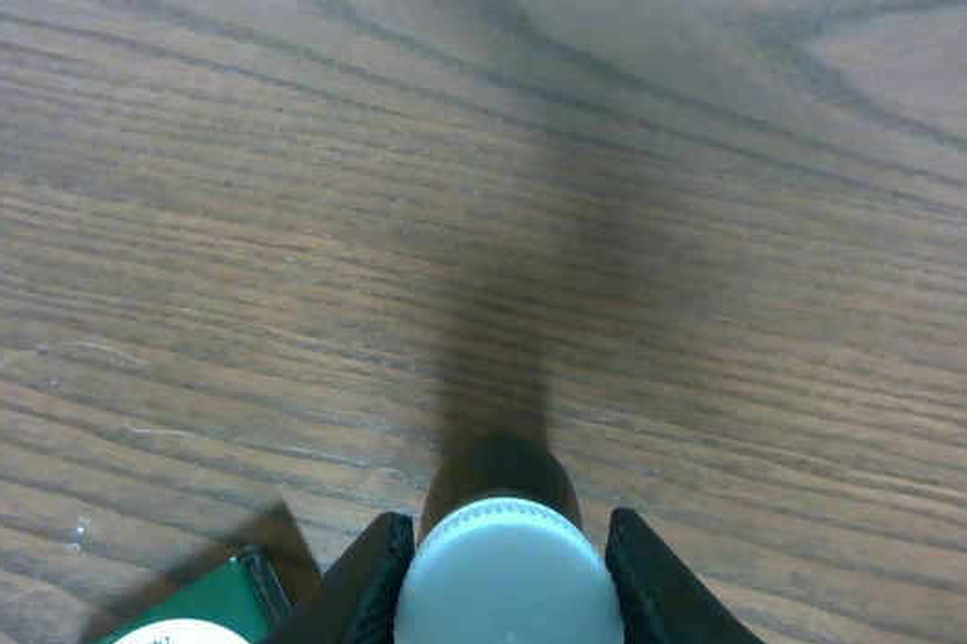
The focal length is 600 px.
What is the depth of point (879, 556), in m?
0.18
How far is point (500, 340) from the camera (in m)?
0.20
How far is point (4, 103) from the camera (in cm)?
20.7
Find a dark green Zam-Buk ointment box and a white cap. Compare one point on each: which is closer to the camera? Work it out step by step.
Dark green Zam-Buk ointment box: pixel (213, 621), depth ≈ 15.1 cm
White cap: pixel (507, 597), depth ≈ 7.5 cm
Depths: 7.5 < 15.1
Closer to the camera: white cap
